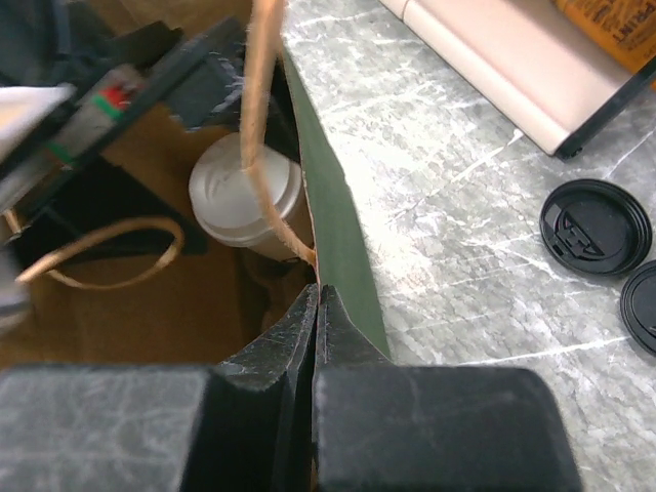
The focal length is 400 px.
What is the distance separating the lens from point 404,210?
0.409m

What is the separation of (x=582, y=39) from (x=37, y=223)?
0.472 meters

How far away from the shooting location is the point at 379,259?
400 mm

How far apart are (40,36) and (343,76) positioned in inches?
14.76

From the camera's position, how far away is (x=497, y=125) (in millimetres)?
414

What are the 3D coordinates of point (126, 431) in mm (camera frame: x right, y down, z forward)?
(-16, 14, 30)

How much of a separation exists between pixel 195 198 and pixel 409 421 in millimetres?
251

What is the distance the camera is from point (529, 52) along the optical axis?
0.400m

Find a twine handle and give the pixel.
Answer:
(261,113)

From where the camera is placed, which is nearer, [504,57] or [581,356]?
[581,356]

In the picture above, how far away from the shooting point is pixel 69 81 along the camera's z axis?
0.404 ft

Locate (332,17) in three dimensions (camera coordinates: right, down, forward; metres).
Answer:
(-0.004, -0.277, 0.490)

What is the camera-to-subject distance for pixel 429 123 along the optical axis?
429 mm

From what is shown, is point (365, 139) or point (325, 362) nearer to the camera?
point (325, 362)

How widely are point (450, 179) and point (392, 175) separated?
5.9 cm

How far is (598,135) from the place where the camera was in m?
0.391

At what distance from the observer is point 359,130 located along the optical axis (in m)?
0.442

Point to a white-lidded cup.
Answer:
[246,201]

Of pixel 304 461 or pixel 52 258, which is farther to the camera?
pixel 52 258
